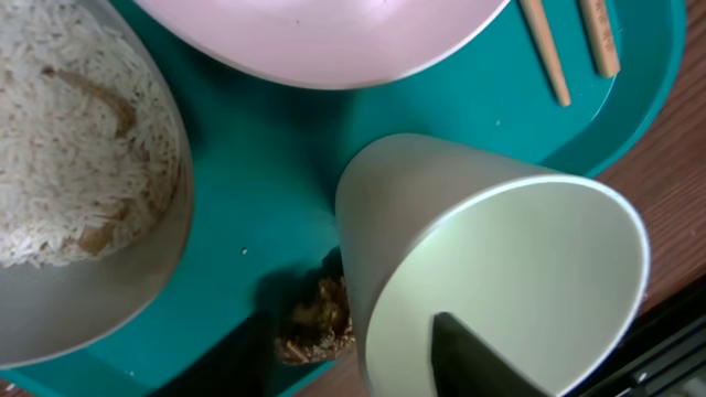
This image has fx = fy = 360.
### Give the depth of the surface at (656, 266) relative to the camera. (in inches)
roughly 8.8 in

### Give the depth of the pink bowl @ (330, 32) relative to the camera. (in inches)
roughly 4.9 in

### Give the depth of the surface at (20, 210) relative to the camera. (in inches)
roughly 4.7 in

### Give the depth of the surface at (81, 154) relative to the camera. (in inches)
roughly 4.6 in

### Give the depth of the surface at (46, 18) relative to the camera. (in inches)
roughly 4.1 in

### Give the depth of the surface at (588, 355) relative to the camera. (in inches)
roughly 4.0 in

